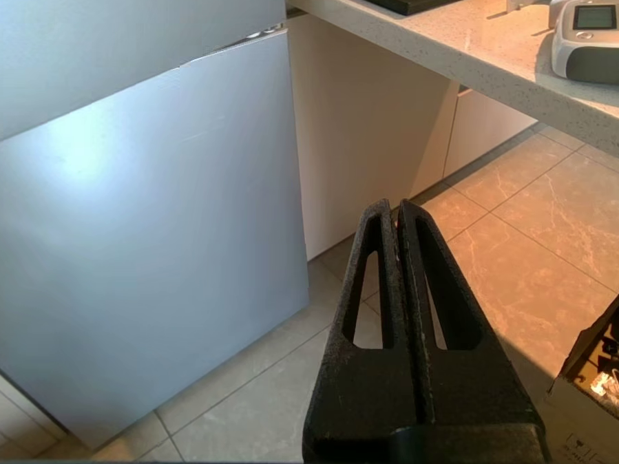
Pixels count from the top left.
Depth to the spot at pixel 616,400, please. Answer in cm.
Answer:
100.3 centimetres.
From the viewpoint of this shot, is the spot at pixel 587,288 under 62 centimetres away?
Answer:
No.
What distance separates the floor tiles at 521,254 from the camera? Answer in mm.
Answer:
1355 millimetres.
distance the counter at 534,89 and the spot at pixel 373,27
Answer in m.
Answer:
0.267 metres.
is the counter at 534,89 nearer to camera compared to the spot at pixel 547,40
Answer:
Yes.
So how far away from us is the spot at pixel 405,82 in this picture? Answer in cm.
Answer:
110.6 centimetres.
